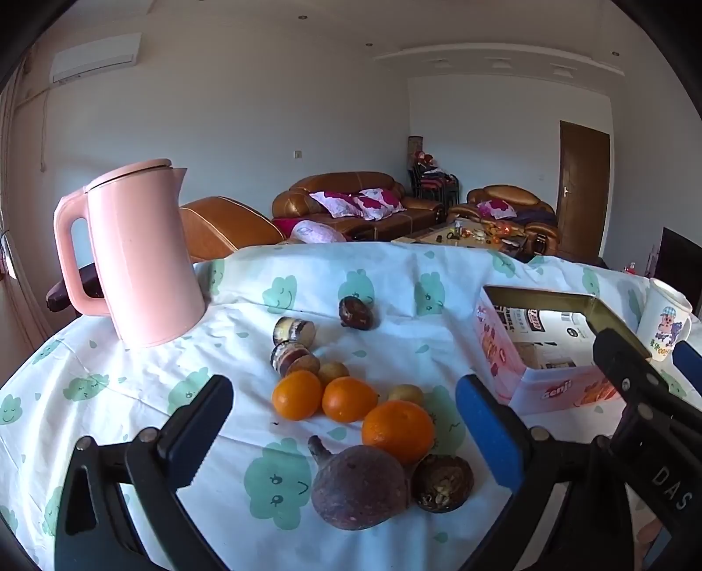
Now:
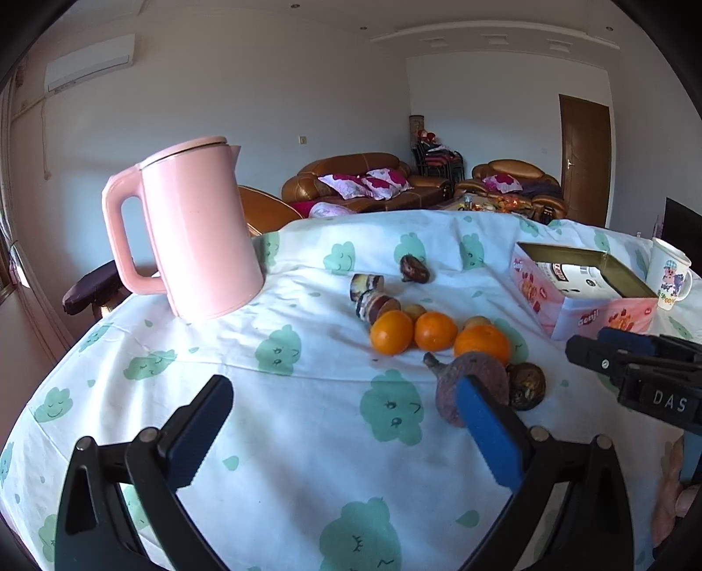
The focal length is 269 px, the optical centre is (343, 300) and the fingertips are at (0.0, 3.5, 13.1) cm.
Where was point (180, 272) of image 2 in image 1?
[119, 297]
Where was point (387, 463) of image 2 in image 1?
[257, 543]
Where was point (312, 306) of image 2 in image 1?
[236, 348]
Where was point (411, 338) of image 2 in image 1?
[318, 404]
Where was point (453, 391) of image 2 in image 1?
[321, 494]
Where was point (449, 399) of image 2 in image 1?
[317, 500]
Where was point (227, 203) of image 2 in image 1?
[165, 230]
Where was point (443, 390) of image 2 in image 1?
[315, 487]
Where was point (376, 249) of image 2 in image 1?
[319, 286]
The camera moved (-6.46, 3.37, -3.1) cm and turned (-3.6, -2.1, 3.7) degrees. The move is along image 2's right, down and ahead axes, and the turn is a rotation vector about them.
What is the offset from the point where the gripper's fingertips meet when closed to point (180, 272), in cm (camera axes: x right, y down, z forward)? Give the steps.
Match in image 1: (119, 297)
Lens distortion: too large to triangulate
Depth ≈ 28.0 cm
Right of the camera ≈ -19.7 cm
Down from the camera ≈ -3.4 cm
Offset = (right, down, depth) - fingertips = (-19.7, -3.4, 28.0) - (0.0, 3.5, 13.1) = (-19.7, -6.9, 14.9) cm
Between the fingers? no
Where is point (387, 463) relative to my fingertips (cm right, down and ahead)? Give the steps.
Match in image 1: (257, 543)
Lens distortion: too large to triangulate
Depth ≈ 14.2 cm
Right of the camera ≈ 2.7 cm
Down from the camera ≈ 10.0 cm
Offset = (right, down, depth) - fingertips = (2.7, 10.0, 14.2) - (0.0, 3.5, 13.1) = (2.7, 6.5, 1.1) cm
Between the fingers? no
